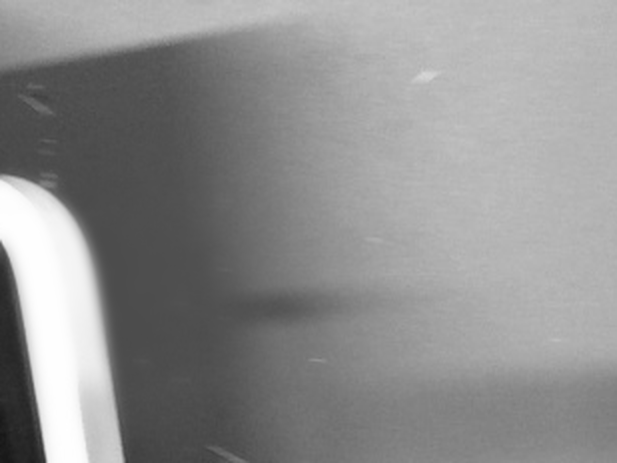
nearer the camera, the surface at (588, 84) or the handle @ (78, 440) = handle @ (78, 440)
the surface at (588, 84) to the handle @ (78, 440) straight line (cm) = 19.7
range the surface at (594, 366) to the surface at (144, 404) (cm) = 16.2
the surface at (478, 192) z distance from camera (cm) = 25.7
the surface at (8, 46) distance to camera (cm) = 29.8
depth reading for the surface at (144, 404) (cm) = 28.9
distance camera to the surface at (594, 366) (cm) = 24.8
